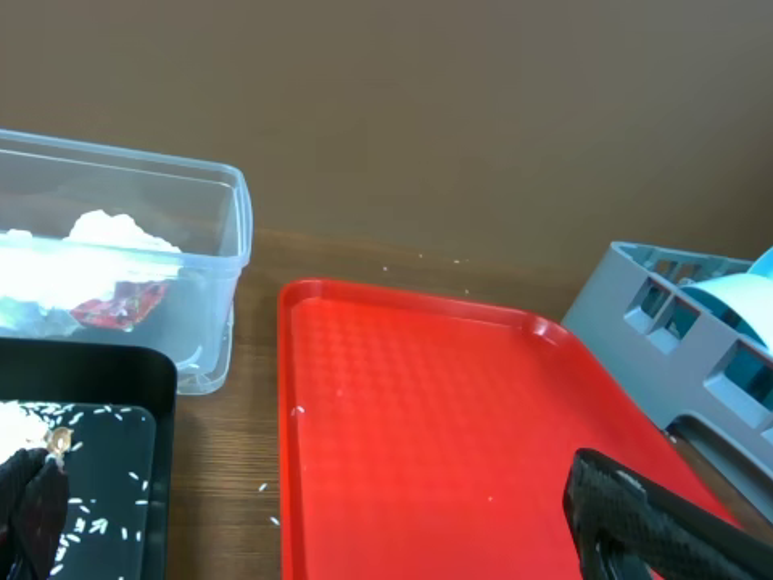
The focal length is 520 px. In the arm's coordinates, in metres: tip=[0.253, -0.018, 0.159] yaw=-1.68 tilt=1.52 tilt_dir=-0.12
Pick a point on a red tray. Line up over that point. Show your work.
Red tray: at (446, 393)
Where the gripper would land: below the picture
Offset right in the picture ~ 0.143 m
Offset up in the picture ~ 0.253 m
Picture right, in the arm's axes = (cos(yaw), sin(yaw)) = (cos(-1.68), sin(-1.68)) = (-0.109, -0.994)
Picture up, in the arm's axes = (-sin(yaw), cos(yaw)) = (0.994, -0.109)
Move = offset right * picture right + offset up * picture up = 0.143 * (-0.109, -0.994) + 0.253 * (0.994, -0.109) = (0.236, -0.170) m
Target = tip + move = (0.253, -0.018) + (0.236, -0.170) = (0.489, -0.188) m
Distance to move = sqrt(0.236**2 + (-0.170)**2) = 0.291 m
Lined up before the move (within 0.02 m)? 0.291 >= 0.02, so no
